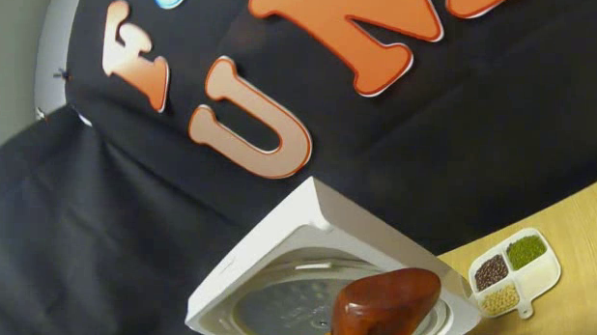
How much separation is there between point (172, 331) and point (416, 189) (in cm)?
82.5

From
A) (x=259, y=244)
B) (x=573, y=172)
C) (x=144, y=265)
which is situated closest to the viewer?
(x=259, y=244)

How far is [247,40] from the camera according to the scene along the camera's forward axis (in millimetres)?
508

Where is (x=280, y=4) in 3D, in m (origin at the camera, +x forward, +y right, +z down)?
(0.442, -0.043, -0.302)

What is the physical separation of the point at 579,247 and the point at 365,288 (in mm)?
478

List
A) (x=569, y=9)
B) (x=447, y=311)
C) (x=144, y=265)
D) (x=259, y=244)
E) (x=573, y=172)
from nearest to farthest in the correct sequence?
(x=259, y=244)
(x=447, y=311)
(x=569, y=9)
(x=573, y=172)
(x=144, y=265)

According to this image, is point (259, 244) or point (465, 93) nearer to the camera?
point (259, 244)

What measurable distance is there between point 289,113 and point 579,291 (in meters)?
0.597

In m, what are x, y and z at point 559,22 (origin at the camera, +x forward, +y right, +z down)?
(0.274, 0.350, -0.253)

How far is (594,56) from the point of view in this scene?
26.9cm

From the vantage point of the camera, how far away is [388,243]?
0.171 meters

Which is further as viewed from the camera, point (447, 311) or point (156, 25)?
point (156, 25)

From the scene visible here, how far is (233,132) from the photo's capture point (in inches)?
26.17

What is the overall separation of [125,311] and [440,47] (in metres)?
1.071

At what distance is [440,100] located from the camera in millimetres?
445

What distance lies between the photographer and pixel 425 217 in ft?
1.995

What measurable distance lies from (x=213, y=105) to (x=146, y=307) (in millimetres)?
665

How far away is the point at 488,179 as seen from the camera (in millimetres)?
487

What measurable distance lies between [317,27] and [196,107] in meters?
0.344

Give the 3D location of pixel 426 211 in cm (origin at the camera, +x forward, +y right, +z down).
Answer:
(59.7, 26.5, 10.4)

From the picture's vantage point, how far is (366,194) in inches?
24.87

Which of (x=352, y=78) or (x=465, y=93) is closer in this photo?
(x=465, y=93)

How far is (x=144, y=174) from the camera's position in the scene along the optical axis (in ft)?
2.788
